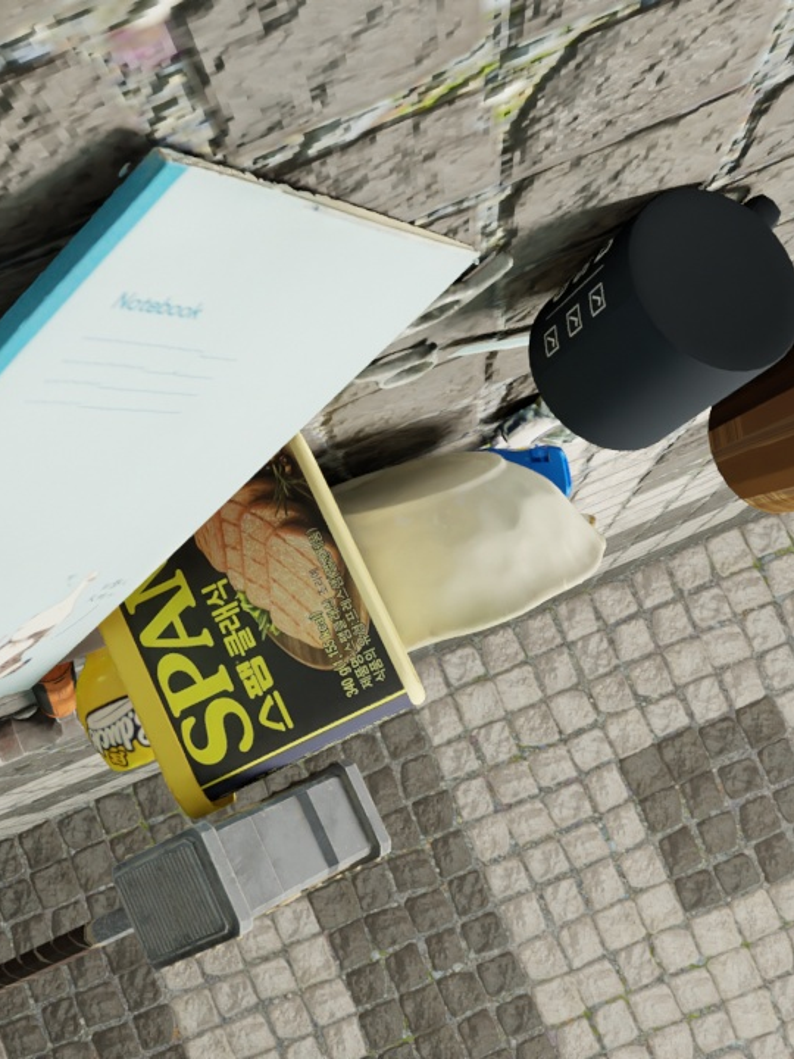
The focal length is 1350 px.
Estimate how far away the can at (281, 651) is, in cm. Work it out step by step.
Edge pixels: (283, 447), (414, 708)
Actual size ≈ 12.3 cm
Size in the image = √((414 − 283)² + (708 − 447)²) = 292 px
Depth = focal length × actual size / size in the image = 1350 × 12.3 / 292 = 56.9 cm
